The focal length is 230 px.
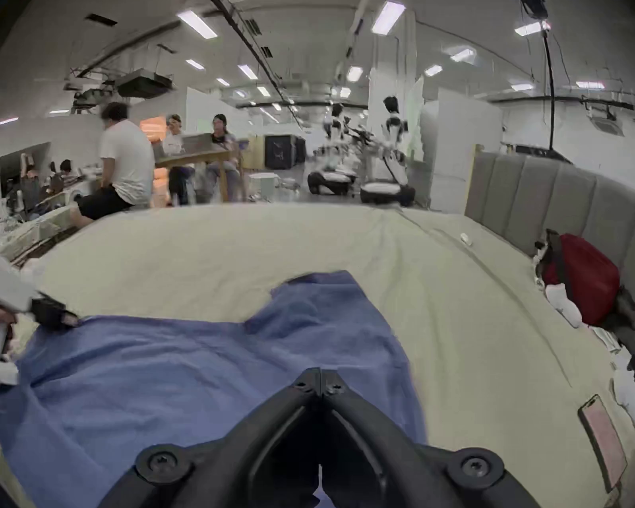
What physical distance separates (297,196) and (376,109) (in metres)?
3.412

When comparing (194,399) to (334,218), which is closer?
(194,399)

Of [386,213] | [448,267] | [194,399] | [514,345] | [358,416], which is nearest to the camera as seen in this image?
[358,416]

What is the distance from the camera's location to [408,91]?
172.92 inches

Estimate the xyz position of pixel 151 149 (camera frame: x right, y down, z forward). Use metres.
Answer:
(-1.265, -0.819, 1.314)

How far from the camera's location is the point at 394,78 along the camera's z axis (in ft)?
14.174

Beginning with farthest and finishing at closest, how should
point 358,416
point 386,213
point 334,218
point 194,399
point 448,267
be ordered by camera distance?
point 386,213, point 334,218, point 448,267, point 194,399, point 358,416

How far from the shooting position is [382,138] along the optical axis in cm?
243.9

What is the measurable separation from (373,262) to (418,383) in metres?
0.296

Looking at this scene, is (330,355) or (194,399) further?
(330,355)

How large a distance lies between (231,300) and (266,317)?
0.089 m

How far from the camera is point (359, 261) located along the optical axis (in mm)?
479

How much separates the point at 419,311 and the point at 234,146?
88.31 inches

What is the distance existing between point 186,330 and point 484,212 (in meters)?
1.088

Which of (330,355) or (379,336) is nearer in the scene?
(330,355)

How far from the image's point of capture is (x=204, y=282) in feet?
1.268

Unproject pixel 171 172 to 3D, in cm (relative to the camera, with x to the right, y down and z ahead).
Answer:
(-167.5, -96.2, 215.6)

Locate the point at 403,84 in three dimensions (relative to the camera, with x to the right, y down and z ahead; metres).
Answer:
(2.047, -4.238, 4.339)

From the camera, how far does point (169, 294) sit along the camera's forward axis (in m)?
0.345

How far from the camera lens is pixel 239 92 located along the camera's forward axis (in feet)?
20.965

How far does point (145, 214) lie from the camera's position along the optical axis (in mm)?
882

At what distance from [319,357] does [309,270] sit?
8.41 inches

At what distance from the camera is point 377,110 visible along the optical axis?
478.6 cm
